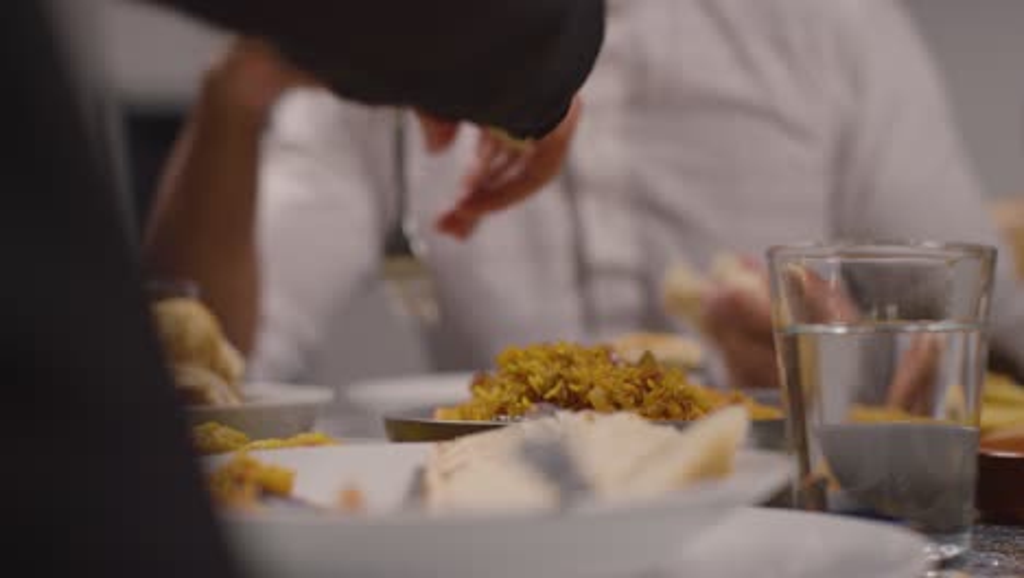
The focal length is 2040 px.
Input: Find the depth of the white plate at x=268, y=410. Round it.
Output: 1.07 meters
